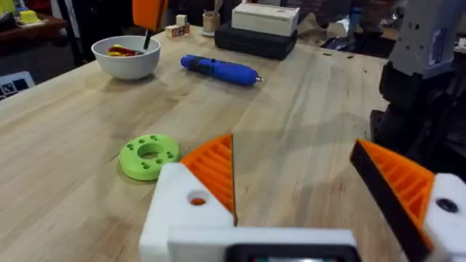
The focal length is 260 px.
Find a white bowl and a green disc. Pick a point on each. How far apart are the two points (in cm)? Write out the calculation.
White bowl: pixel (128, 68), depth ≈ 57.6 cm
Green disc: pixel (151, 150), depth ≈ 41.9 cm
Offset across the image ≈ 19.4 cm
Depth offset = 57.6 − 41.9 = 15.7 cm
Straight-line distance = √(offset across the image² + depth offset²) = √(19.4² + 15.7²) = 25.0 cm
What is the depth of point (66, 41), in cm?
334.9
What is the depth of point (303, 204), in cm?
36.0
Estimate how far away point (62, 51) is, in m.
3.101
